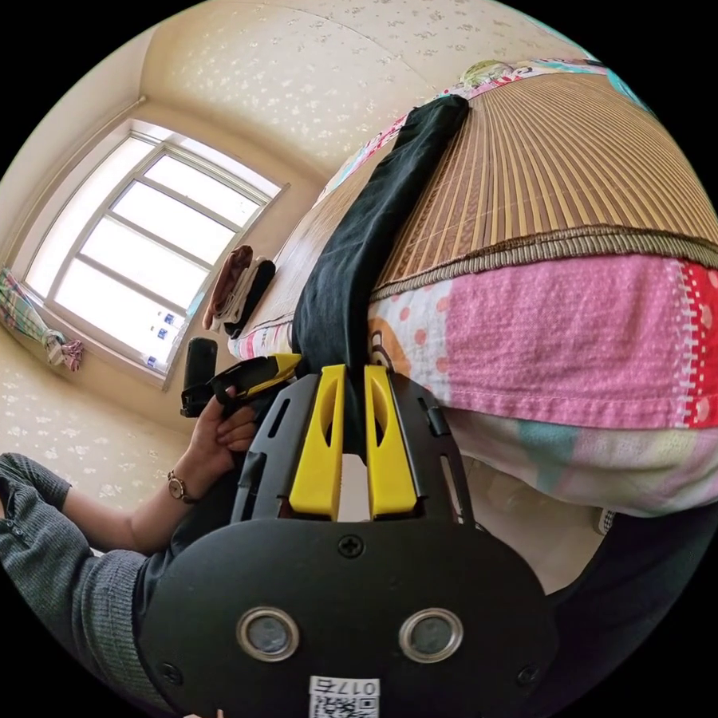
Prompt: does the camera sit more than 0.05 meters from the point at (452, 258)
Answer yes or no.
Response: Yes.

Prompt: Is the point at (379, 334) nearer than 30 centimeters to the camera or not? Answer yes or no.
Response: Yes.

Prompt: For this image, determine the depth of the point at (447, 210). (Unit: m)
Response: Approximately 0.144 meters.

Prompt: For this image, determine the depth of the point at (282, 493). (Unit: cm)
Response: Approximately 5.8 centimeters.

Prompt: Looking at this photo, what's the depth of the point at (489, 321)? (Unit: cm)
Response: Approximately 9.0 centimeters.

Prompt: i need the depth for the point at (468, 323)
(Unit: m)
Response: Approximately 0.099 meters.

